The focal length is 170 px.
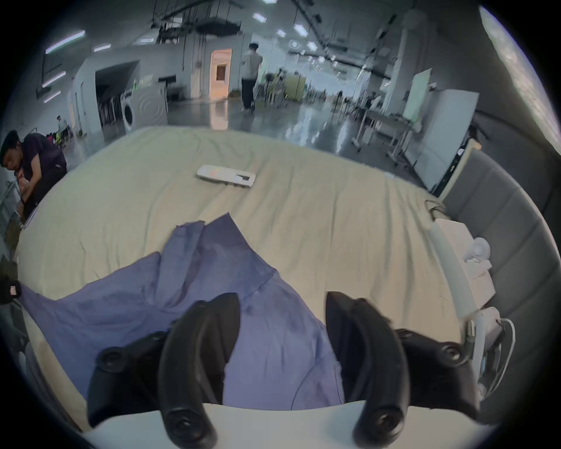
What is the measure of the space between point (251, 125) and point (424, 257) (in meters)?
3.118

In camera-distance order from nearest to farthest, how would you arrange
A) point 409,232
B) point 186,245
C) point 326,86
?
1. point 186,245
2. point 409,232
3. point 326,86

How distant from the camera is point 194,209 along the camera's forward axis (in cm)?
32.3

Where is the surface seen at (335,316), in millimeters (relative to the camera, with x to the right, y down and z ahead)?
(34, 56, 89)

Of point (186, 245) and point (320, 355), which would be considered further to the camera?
point (186, 245)

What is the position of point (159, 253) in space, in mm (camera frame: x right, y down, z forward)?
(-211, 50, 240)

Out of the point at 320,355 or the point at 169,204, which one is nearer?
the point at 320,355

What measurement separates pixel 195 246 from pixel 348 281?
0.257m

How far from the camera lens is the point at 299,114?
3884 millimetres

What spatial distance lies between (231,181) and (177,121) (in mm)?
3859

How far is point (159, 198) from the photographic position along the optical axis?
329 millimetres

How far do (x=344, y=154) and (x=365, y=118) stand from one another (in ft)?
3.041

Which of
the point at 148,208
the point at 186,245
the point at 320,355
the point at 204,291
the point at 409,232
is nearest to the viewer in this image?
the point at 320,355

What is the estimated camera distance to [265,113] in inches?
136.47

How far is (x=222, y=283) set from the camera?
0.753 feet

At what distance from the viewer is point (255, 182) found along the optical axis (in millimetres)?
418

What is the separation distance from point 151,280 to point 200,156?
433 mm

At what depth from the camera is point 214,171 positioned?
418 mm

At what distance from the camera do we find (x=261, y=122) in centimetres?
281.8

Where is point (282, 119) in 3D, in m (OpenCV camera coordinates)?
(0.045, -2.300, 3.193)

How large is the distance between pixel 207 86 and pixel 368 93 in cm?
625.2

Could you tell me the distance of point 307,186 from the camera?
0.440m
